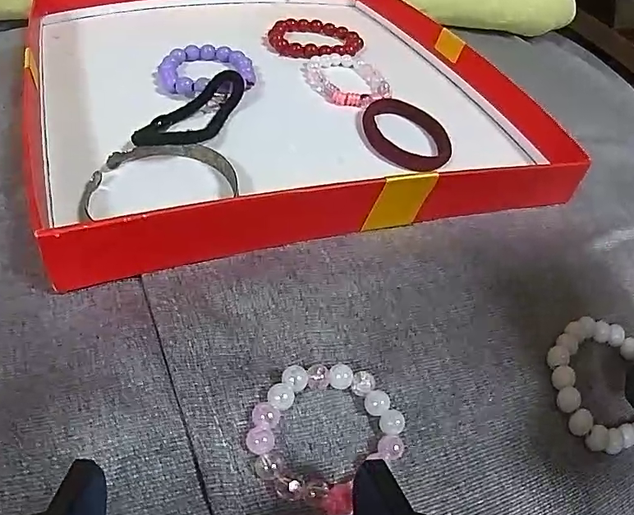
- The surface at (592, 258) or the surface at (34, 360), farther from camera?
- That's the surface at (592, 258).
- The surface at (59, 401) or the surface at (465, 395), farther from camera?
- That's the surface at (465, 395).
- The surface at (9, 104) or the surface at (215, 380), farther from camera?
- That's the surface at (9, 104).
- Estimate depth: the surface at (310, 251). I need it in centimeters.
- About 19.3 centimeters from the camera.
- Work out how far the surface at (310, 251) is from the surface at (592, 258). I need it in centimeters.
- About 15.5 centimeters, straight-line.
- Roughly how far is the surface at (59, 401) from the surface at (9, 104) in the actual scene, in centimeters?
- Roughly 19.4 centimeters.
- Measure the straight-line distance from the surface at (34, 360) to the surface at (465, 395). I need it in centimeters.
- My estimate is 14.3 centimeters.
